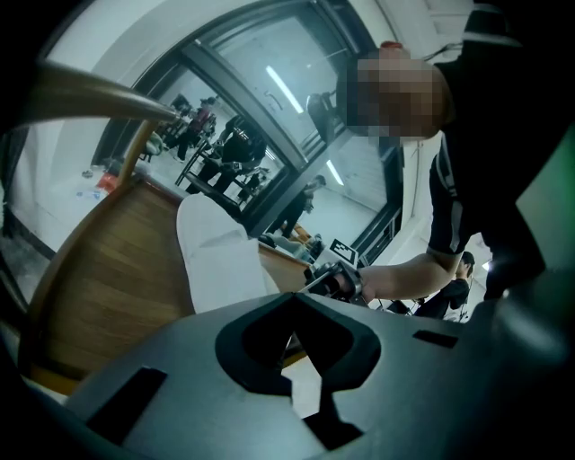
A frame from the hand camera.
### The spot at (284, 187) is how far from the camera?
79.7 cm.

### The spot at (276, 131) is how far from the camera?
59.4 cm.

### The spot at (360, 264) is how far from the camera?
227.9 cm.

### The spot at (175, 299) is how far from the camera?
11.7 cm.

